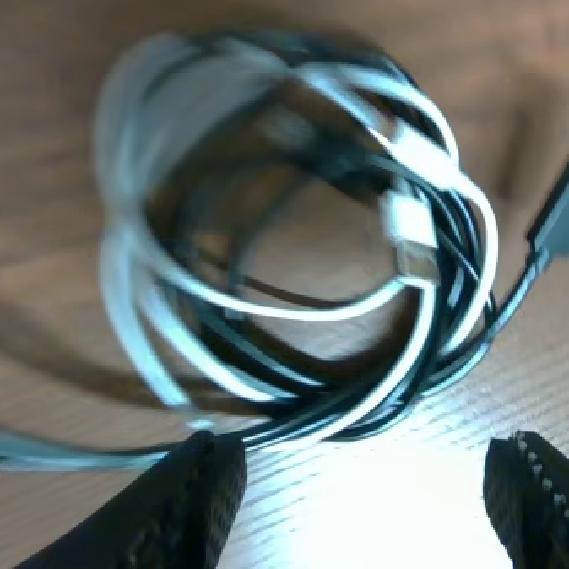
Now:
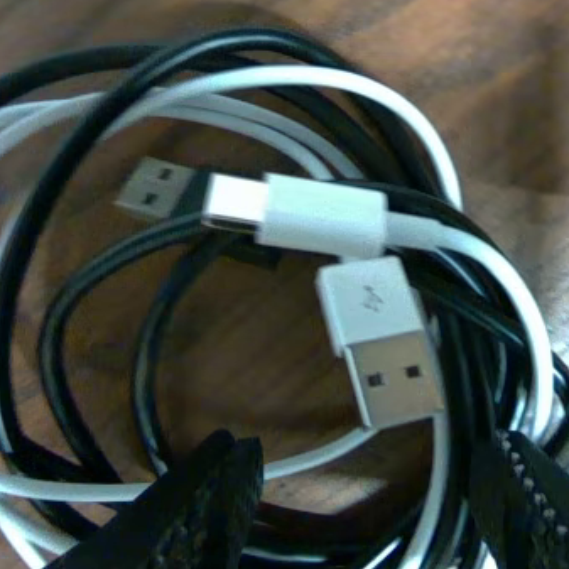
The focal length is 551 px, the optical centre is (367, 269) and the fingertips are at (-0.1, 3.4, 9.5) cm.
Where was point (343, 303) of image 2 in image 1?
[399, 213]
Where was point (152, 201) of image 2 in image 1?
[294, 135]
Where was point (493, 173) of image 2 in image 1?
[479, 180]
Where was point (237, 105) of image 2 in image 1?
[355, 96]
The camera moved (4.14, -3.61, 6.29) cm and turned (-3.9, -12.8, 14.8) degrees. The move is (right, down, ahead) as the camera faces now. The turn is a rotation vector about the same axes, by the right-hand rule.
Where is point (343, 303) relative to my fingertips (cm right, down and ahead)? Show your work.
Same point in image 1: (399, 213)
Lens distortion: small
With the camera's turn undone = (399, 213) rotated by (3.9, 12.8, -14.8) degrees = (504, 149)
Parallax in x = 504 - 343 = 161 px
Pixels from centre = 504 - 367 = 137 px
Depth = (focal length * move right - pixels from centre * move ahead) / parallax = (551 * 4.14 - 137 * 6.29) / 161 = (2281.14 - 861.73) / 161 = 1419.41 / 161 = 8.8 cm
Right of the camera = (x - centre x) * depth / focal length = (343 - 367) * 8.8 / 551 = -0.4 cm
Down from the camera = (y - centre y) * depth / focal length = (303 - 269) * 8.8 / 551 = 0.5 cm
From the fingertips = (right, down, depth) - fingertips = (-0.4, 0.5, 8.8) - (-0.1, 3.4, 9.5) = (-0.3, -2.9, -0.7) cm
Would the fingertips close on that exact spot? no
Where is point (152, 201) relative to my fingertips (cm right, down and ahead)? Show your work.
Same point in image 1: (294, 135)
Lens distortion: small
With the camera's turn undone = (294, 135) rotated by (3.9, 12.8, -14.8) degrees = (379, 104)
Parallax in x = 379 - 152 = 227 px
Pixels from centre = 379 - 367 = 12 px
Depth = (focal length * move right - pixels from centre * move ahead) / parallax = (551 * 4.14 - 12 * 6.29) / 227 = (2281.14 - 75.48) / 227 = 2205.66 / 227 = 9.7 cm
Right of the camera = (x - centre x) * depth / focal length = (152 - 367) * 9.7 / 551 = -3.8 cm
Down from the camera = (y - centre y) * depth / focal length = (201 - 269) * 9.7 / 551 = -1.2 cm
From the fingertips = (right, down, depth) - fingertips = (-3.8, -1.2, 9.7) - (-0.1, 3.4, 9.5) = (-3.7, -4.6, 0.2) cm
Would the fingertips close on that exact spot? no
